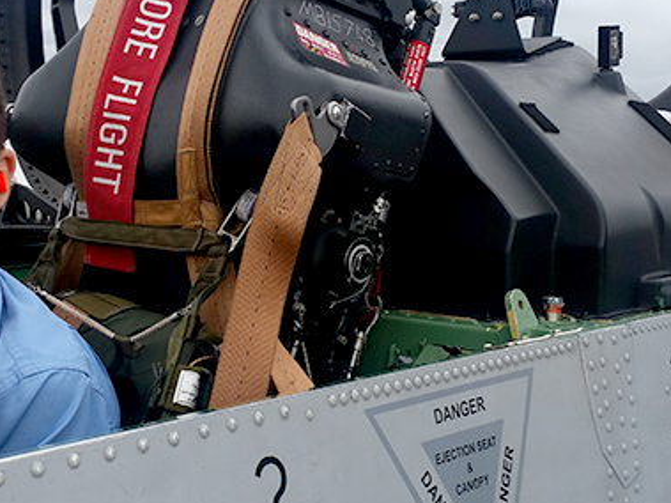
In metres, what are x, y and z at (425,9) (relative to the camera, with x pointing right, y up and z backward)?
(0.14, 0.38, -1.57)

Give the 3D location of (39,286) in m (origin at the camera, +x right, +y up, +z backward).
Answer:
(-0.42, -0.05, -1.41)

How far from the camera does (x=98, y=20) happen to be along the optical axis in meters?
1.40

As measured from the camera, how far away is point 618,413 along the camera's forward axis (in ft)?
3.99

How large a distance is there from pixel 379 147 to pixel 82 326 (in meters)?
0.46

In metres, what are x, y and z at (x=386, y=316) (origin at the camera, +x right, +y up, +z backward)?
(0.08, -0.10, -1.58)

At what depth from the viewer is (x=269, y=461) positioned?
0.81 meters

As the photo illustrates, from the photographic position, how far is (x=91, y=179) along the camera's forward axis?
1.36 metres

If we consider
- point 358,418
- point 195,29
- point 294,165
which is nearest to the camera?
point 358,418

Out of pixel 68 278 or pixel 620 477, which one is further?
pixel 68 278

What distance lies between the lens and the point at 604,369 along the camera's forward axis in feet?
3.99

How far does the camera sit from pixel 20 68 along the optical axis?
2238mm

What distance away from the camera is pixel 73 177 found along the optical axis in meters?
1.43

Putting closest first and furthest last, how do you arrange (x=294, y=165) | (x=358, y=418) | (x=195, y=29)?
(x=358, y=418) < (x=294, y=165) < (x=195, y=29)

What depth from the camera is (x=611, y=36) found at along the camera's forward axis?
1917mm

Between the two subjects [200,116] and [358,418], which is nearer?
[358,418]

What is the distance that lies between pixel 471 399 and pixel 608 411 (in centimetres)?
27

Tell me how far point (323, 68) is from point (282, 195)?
222 mm

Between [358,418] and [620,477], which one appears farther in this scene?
[620,477]

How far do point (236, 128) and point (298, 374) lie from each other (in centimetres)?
32

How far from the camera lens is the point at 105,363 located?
1.30 metres

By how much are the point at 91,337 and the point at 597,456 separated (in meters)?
0.66

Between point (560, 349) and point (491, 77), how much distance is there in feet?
2.13
